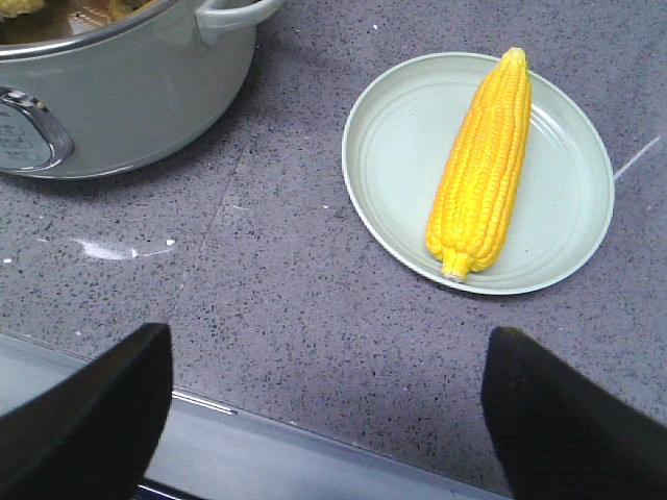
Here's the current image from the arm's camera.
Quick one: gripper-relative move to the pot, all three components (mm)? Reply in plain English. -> From the current fingertip position, the pot is reached by moving 121 millimeters left, 38 millimeters up and 185 millimeters forward.
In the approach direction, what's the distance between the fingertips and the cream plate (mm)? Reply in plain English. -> The approach-axis offset between the TCP and the cream plate is 301 millimeters.
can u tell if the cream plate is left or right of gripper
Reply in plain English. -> Compared with the jaws, the cream plate is off to the right.
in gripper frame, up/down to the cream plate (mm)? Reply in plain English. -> In the tool frame, the cream plate's up/down displacement from the approach line is 9 millimeters up.
